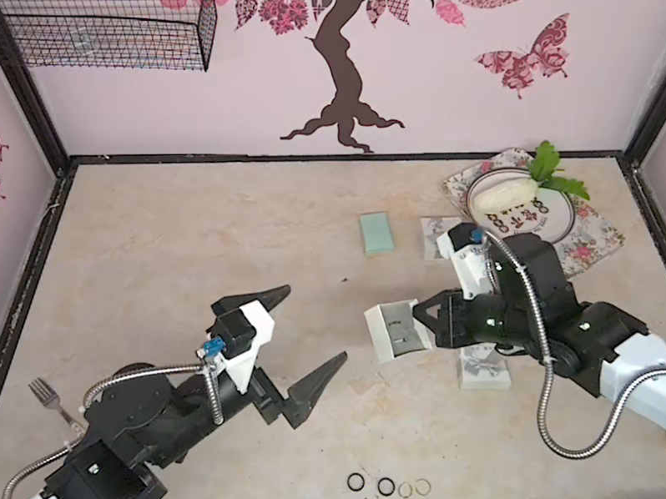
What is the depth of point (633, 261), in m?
1.07
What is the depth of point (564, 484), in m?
0.84
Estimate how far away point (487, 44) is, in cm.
109.1
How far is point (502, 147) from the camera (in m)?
1.22
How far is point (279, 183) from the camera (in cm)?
120.3
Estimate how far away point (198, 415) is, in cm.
57.0
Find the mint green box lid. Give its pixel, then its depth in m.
(376, 237), 1.074 m
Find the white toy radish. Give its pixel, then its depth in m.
(542, 165), 1.168 m
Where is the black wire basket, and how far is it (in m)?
(107, 3), 0.969 m
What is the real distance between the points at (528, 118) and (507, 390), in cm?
56.6
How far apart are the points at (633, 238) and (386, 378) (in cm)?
54.1
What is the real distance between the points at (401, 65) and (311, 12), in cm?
20.1
